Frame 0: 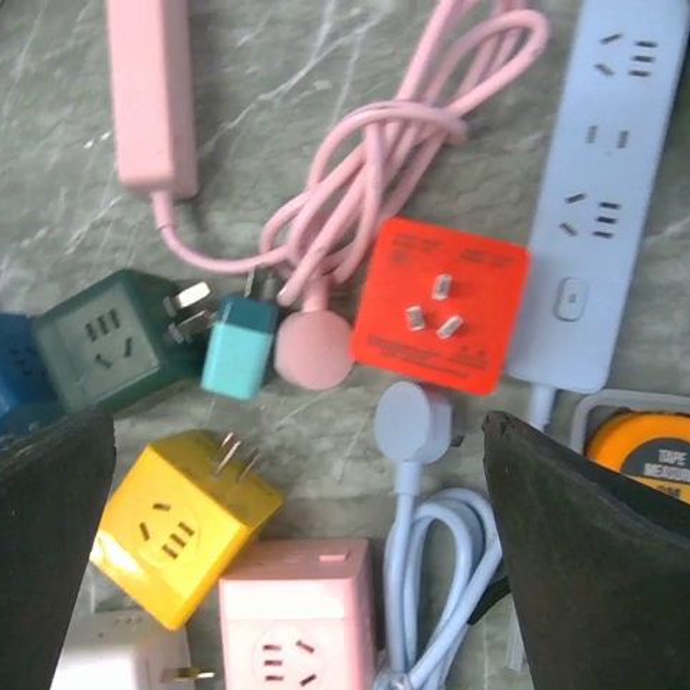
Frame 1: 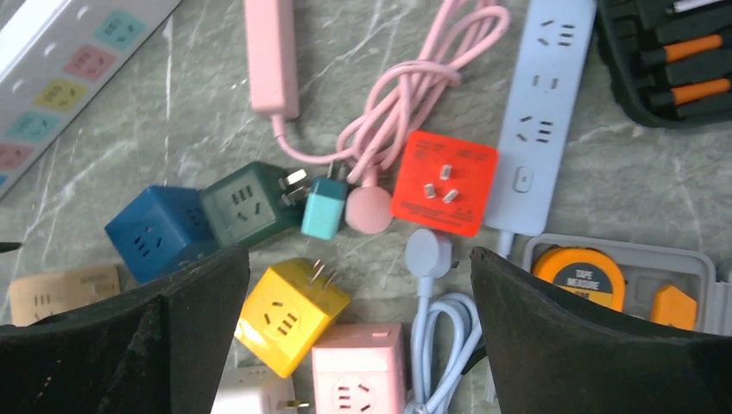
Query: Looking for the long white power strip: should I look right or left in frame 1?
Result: right
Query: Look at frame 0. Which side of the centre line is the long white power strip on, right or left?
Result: right
